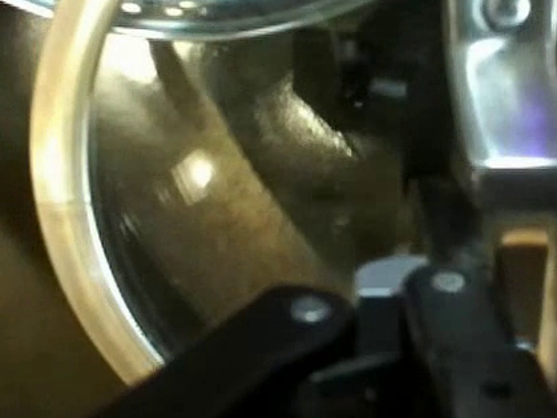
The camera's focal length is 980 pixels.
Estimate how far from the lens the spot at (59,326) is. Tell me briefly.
Looks like 31.9 centimetres.

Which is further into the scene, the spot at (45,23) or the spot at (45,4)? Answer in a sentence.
The spot at (45,23) is further.

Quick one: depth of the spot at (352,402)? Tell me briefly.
Close to 12.0 centimetres.

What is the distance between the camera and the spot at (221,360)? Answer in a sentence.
The spot at (221,360) sits about 11.1 centimetres away.

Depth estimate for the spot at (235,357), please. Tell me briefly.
11.2 centimetres from the camera.

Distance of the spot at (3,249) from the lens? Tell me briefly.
Estimated at 30.6 centimetres.

